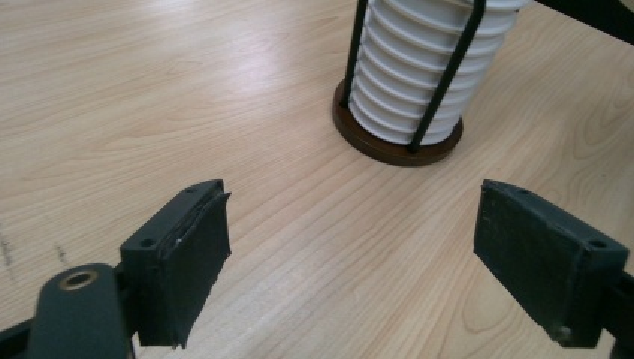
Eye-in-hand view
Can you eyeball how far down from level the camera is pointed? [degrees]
roughly 52°
